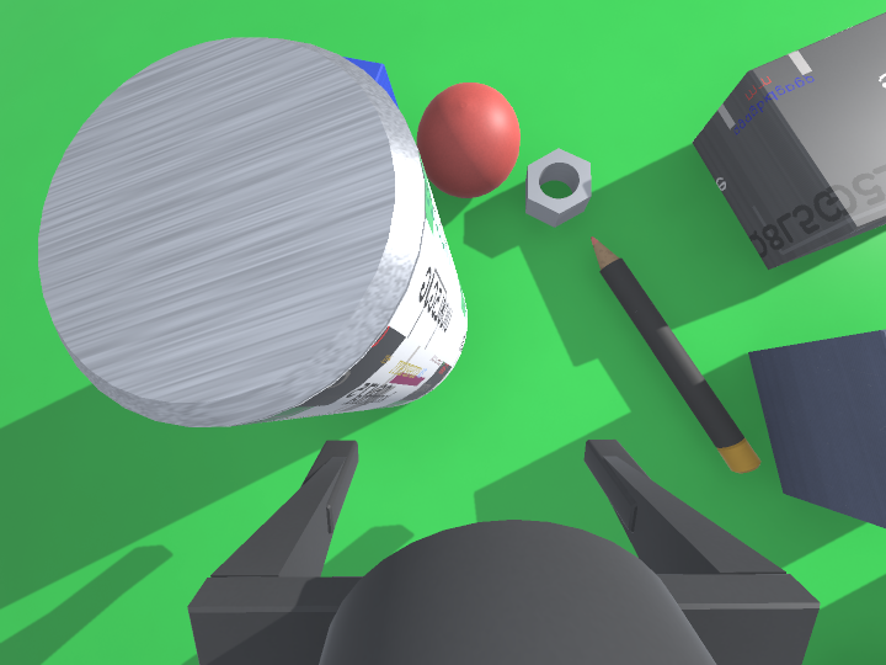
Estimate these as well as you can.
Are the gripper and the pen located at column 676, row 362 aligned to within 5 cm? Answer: no
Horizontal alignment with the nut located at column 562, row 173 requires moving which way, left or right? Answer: right
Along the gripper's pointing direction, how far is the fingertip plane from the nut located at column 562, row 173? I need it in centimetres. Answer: 7.2 cm
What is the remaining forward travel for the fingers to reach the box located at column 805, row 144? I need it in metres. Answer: 0.027 m
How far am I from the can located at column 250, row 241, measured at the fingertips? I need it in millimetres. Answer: 86 mm
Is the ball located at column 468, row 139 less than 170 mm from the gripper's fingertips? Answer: yes
